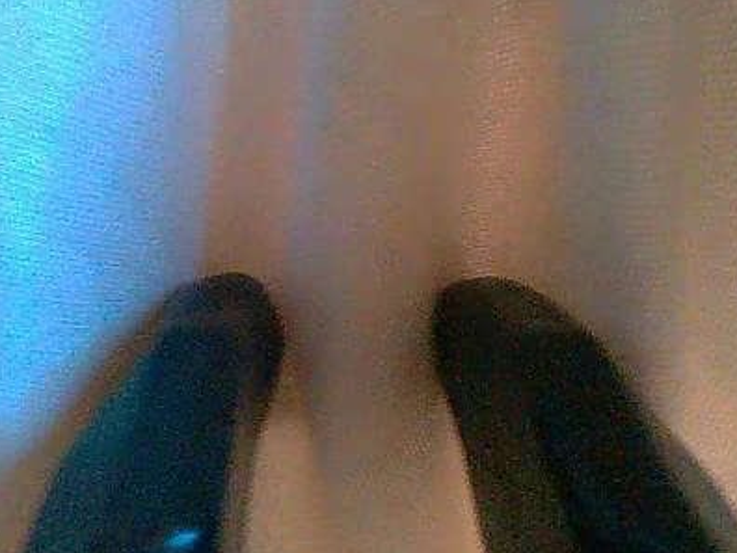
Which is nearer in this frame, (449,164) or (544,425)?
(544,425)

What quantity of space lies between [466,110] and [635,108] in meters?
0.02

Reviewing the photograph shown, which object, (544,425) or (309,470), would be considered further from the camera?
(309,470)

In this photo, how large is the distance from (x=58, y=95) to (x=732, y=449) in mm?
85

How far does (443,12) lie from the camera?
0.09 m

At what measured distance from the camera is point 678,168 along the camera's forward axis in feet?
0.28

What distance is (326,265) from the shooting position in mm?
93

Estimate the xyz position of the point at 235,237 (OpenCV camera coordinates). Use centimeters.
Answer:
(-1.7, -0.5, 9.3)

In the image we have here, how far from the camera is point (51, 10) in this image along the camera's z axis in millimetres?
73

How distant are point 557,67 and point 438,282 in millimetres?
29

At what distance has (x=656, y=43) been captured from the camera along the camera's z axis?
0.08 metres

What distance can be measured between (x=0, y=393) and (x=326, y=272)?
0.132 ft

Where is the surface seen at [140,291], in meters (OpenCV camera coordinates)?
(-0.027, 0.002, 0.088)

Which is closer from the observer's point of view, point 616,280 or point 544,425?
point 544,425

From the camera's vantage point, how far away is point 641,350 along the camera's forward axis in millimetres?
92

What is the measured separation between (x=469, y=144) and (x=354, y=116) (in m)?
0.01

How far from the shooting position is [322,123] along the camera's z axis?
0.09 metres

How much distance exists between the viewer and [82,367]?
86 mm

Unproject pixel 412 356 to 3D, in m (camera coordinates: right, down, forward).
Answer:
(0.005, 0.010, 0.096)

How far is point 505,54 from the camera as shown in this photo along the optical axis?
0.09 meters

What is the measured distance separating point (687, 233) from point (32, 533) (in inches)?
2.90
